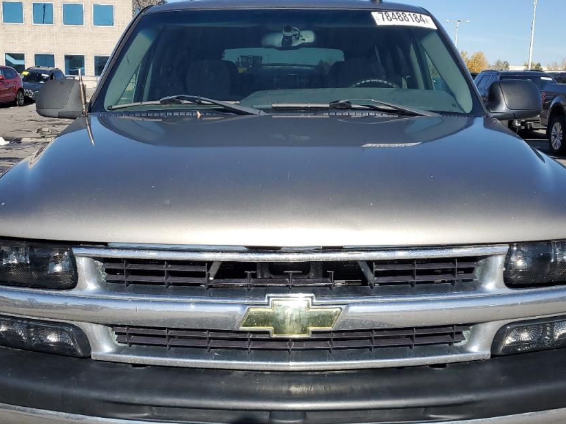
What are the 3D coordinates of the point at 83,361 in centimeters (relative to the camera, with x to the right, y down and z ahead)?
(-57, 43, 210)

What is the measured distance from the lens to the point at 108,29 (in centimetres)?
5534

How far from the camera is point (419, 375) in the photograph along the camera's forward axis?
204 centimetres

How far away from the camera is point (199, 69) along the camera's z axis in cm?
353

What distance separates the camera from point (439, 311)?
2.03 m

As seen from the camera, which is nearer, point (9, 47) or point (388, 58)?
point (388, 58)

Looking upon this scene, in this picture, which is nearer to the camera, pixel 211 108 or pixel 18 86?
pixel 211 108

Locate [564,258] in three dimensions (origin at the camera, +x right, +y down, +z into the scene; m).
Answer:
(0.83, 0.14, 2.15)

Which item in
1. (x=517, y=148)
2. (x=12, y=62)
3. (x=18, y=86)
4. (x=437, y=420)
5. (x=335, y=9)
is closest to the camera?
(x=437, y=420)

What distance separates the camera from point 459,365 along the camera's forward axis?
2.10 m

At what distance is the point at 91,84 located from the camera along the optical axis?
3.80 metres

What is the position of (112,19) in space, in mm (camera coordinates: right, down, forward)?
(-12642, -14250, 55215)

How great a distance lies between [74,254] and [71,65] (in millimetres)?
56872

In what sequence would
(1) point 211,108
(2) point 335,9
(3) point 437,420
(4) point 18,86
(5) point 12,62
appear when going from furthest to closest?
(5) point 12,62 → (4) point 18,86 → (2) point 335,9 → (1) point 211,108 → (3) point 437,420

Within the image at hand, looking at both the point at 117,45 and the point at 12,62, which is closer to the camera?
the point at 117,45

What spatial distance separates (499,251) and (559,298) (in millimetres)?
236

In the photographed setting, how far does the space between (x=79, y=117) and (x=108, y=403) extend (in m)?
1.85

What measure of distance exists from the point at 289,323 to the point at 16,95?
3081 centimetres

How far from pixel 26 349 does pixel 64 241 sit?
36 cm

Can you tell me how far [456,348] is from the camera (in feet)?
6.89

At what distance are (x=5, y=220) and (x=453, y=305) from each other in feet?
4.30

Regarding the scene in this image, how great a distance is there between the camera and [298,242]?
1.98m

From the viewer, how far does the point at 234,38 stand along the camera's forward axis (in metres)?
3.67
